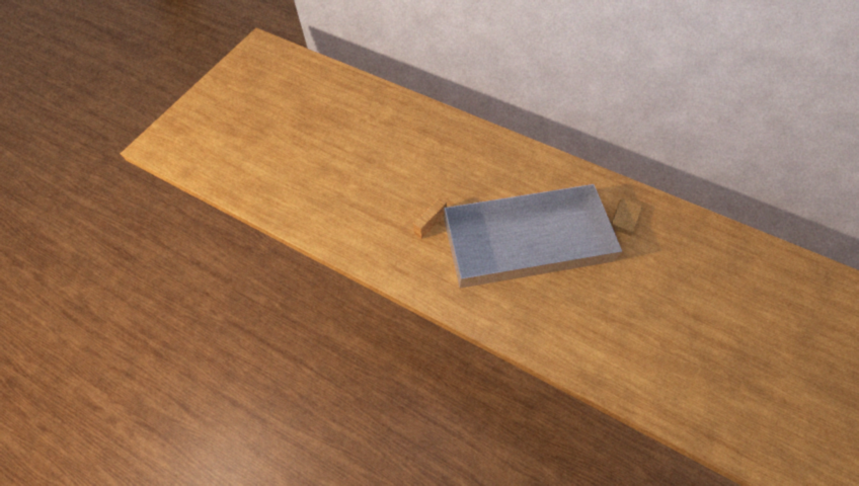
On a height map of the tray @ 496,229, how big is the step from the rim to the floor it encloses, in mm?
46 millimeters
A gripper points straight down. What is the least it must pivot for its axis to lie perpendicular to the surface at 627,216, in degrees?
0°
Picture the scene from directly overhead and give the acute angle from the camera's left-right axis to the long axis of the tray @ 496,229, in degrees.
10°
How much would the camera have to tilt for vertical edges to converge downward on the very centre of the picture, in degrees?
28°
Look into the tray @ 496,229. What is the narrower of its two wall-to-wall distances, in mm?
162 millimeters
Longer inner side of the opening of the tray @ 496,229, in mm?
325 millimeters
